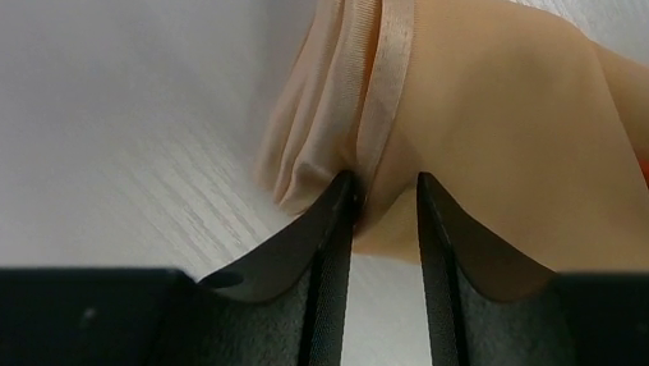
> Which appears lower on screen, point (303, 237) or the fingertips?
Point (303, 237)
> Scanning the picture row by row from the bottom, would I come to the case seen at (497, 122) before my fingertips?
No
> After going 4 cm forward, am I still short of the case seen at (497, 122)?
No
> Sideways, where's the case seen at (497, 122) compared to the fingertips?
Right 3.5 cm
